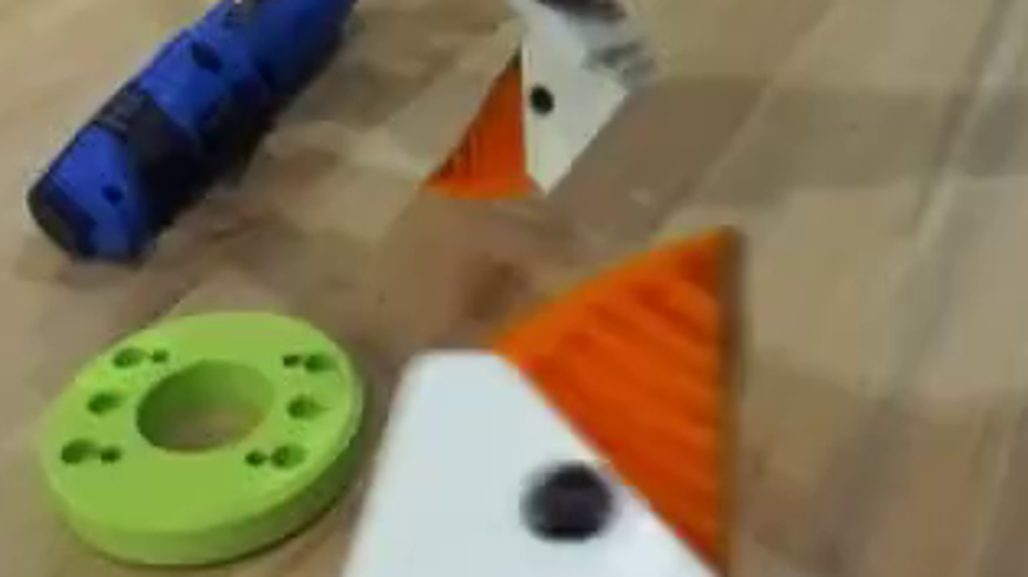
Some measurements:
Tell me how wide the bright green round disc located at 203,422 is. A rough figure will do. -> About 3 inches
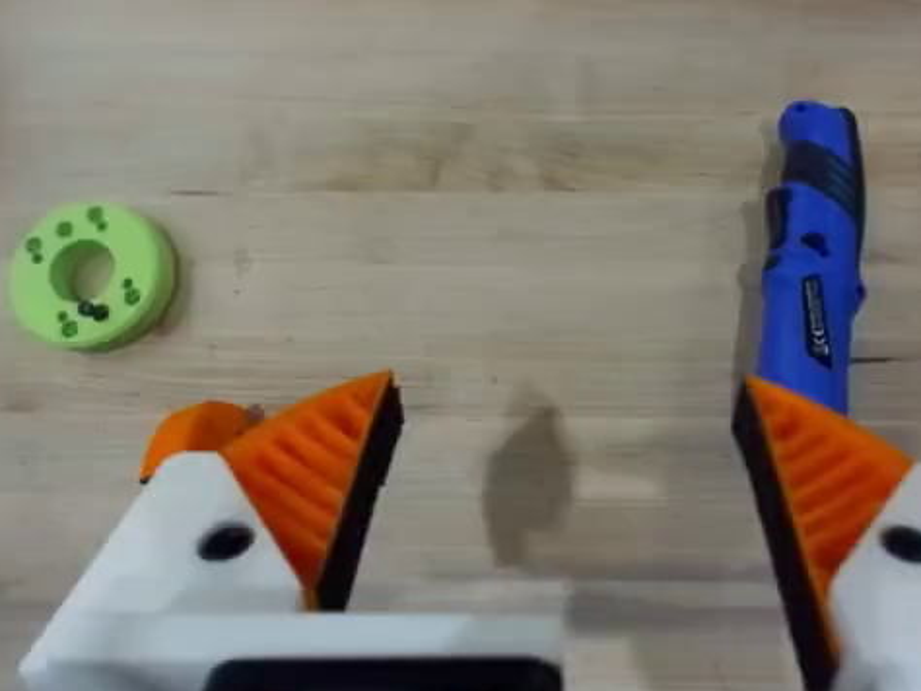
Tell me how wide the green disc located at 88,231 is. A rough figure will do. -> About 4 inches
